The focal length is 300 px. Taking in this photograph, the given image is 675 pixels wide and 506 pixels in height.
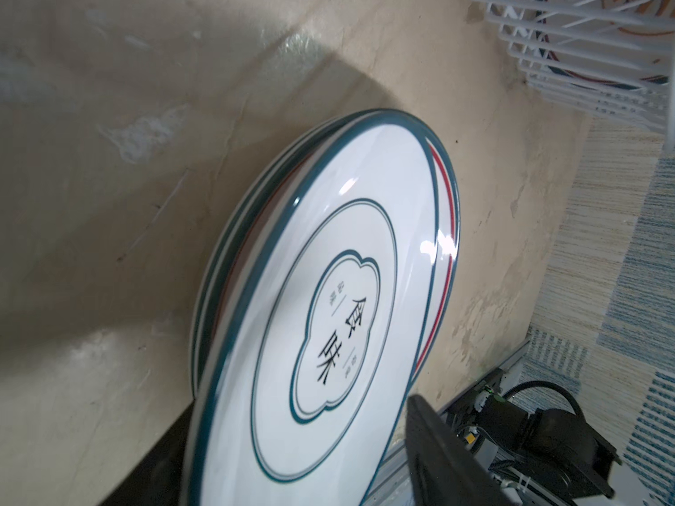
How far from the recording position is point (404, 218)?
18.8 centimetres

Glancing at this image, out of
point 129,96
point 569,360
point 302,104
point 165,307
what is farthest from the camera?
point 569,360

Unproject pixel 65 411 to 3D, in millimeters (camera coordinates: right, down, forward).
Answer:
(-98, 54, 103)

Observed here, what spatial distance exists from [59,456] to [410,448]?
12.6 centimetres

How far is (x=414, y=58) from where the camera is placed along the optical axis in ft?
0.612

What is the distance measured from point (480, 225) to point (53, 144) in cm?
35.1

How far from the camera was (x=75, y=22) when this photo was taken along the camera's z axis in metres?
0.079

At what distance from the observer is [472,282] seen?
1.203ft

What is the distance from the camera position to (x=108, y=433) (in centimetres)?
11.5

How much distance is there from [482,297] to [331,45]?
35.7 centimetres

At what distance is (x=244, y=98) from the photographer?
0.390 ft

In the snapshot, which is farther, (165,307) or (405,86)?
(405,86)

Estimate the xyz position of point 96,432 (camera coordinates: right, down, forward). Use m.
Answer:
(-0.094, 0.065, 0.112)

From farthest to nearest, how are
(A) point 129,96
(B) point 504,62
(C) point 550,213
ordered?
(C) point 550,213 > (B) point 504,62 > (A) point 129,96

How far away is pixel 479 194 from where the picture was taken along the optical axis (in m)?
0.316

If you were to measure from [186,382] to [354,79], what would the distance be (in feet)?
0.531

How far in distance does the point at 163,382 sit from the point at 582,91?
37.7 centimetres

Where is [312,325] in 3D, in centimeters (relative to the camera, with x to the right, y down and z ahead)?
(-1.3, 3.4, 15.3)

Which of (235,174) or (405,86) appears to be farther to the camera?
(405,86)

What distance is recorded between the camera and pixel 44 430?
10.0 centimetres

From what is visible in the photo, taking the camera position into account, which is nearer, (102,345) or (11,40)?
(11,40)

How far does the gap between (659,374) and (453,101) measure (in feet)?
2.250

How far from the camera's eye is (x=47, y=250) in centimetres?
8.8
